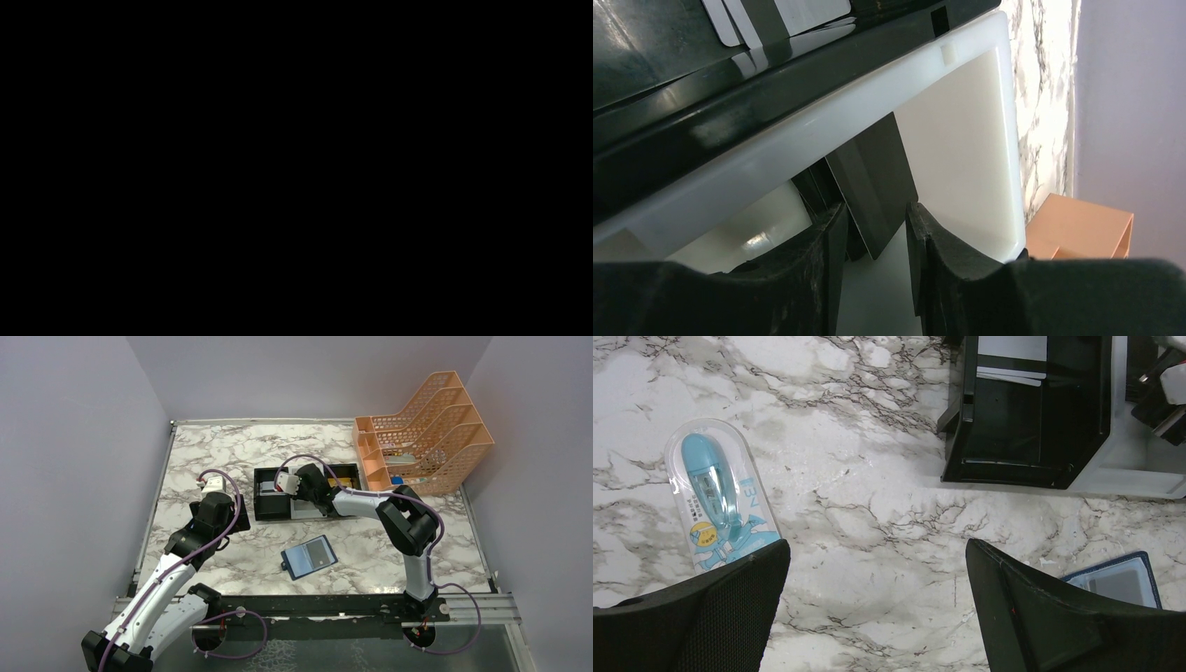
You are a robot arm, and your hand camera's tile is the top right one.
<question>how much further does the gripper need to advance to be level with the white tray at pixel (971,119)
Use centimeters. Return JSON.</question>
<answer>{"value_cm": 1.8}</answer>
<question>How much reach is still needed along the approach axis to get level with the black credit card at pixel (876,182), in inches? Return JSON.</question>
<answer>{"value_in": 0.8}</answer>
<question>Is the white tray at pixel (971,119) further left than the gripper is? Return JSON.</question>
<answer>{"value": false}</answer>
